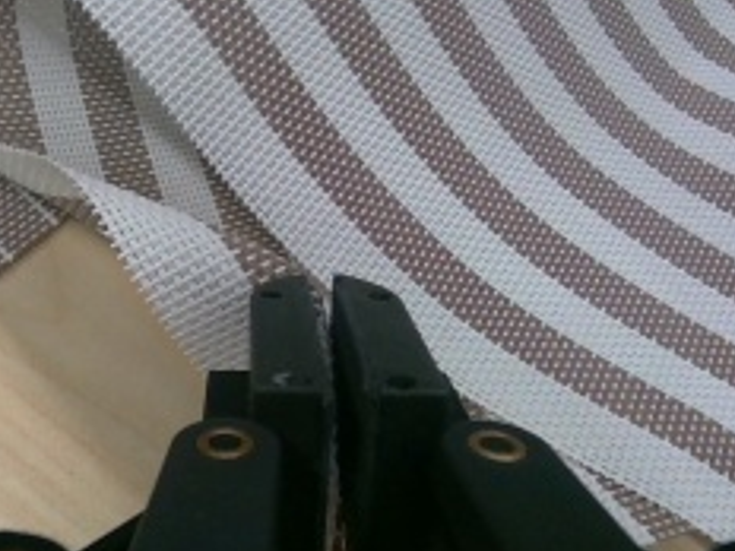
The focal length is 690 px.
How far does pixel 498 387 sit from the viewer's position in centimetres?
16.8

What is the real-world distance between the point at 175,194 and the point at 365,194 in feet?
0.160

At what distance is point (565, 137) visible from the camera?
21.1cm

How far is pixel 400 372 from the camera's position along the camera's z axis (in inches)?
3.36

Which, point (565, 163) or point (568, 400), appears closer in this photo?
point (568, 400)

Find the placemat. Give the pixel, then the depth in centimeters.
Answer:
(559, 140), 21.0 centimeters

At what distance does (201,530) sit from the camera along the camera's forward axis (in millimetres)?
60

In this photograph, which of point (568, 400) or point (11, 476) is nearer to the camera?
point (11, 476)

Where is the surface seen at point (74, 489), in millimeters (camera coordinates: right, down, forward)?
(-59, 43, 130)

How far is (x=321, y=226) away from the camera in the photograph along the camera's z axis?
173mm

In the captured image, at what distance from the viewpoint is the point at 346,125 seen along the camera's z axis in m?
0.181

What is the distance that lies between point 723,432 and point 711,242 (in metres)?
0.056

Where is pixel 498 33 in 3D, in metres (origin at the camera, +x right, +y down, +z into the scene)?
(0.037, -0.070, 0.209)

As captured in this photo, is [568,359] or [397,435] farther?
[568,359]

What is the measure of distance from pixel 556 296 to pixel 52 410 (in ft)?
0.412

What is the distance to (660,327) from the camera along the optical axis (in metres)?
0.187

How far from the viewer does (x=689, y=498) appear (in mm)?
153

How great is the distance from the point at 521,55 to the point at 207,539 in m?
0.186
